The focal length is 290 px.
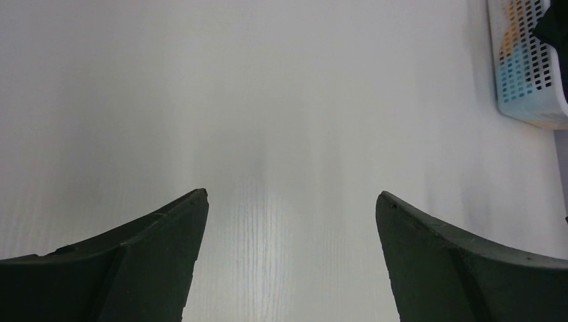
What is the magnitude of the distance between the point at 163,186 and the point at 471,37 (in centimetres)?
59.8

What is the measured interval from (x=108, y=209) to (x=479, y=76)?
2.024 feet

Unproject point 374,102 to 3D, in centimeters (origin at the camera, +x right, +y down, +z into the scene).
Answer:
(11.6, -7.9, 39.0)

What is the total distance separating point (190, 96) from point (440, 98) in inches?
15.30

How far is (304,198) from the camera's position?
315 millimetres

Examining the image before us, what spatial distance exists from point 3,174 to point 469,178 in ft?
1.85

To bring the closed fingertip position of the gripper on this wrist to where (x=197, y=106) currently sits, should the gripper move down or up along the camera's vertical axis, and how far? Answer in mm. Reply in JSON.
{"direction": "up", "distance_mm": 70}

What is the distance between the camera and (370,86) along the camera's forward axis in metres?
0.39

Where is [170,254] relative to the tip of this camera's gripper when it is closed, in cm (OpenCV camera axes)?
(-4.4, 1.5, -4.3)

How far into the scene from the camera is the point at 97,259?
0.07 meters

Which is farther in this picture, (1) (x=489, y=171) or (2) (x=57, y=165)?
(1) (x=489, y=171)

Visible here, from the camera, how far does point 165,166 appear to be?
0.25 m

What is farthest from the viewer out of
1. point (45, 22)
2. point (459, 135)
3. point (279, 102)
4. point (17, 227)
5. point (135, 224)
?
point (459, 135)

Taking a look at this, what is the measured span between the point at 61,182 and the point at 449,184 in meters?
0.48

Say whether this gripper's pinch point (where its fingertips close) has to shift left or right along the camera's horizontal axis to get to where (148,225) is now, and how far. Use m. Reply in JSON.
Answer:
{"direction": "left", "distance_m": 0.047}

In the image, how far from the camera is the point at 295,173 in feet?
1.03

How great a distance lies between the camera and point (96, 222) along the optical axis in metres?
0.22

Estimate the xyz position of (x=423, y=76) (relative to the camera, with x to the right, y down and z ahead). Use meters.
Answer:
(0.211, -0.132, 0.451)

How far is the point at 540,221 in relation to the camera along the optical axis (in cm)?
56.0

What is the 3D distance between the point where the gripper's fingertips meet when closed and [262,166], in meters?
0.15

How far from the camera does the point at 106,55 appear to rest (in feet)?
0.80

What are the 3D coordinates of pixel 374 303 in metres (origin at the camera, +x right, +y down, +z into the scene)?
(0.101, 0.169, 0.341)

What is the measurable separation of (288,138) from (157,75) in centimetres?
14.1

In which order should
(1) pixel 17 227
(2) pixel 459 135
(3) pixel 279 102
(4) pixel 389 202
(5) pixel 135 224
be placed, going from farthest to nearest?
(2) pixel 459 135, (3) pixel 279 102, (1) pixel 17 227, (4) pixel 389 202, (5) pixel 135 224

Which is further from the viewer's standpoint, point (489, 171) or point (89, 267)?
point (489, 171)

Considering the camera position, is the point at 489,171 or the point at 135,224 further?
the point at 489,171

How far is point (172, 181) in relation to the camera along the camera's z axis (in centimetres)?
25.4
